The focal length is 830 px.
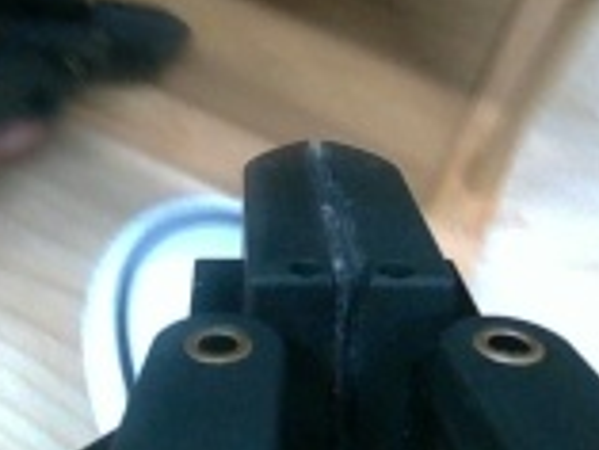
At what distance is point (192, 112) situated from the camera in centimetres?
29.0

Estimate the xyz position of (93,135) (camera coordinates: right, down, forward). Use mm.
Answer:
(-72, -31, 285)

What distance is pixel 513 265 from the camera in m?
0.284

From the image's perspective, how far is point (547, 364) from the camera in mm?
74

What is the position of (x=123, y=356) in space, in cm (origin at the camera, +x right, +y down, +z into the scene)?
(-4.5, 3.3, 20.9)

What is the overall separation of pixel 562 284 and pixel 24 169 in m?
0.184

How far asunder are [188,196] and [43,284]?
5.6cm

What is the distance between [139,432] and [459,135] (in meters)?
0.253

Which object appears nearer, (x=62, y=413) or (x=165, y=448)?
(x=165, y=448)

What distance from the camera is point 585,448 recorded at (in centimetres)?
6.3

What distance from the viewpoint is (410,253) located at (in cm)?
8.7

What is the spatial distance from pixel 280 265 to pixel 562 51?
0.162 meters

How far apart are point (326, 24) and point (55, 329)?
0.156m

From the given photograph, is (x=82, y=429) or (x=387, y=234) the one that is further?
(x=82, y=429)

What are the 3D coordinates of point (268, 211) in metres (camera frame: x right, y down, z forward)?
(-0.004, -0.002, 0.095)

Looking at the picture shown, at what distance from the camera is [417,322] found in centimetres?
8.2

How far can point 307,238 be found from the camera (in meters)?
0.090

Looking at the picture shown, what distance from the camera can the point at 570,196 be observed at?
0.984 ft

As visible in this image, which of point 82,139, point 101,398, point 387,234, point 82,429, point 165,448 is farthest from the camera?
point 82,139

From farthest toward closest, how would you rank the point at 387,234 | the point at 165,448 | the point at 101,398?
the point at 101,398
the point at 387,234
the point at 165,448

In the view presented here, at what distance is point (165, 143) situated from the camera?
0.933 feet

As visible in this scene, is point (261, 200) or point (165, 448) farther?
point (261, 200)

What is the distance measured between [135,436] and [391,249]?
3.5 centimetres
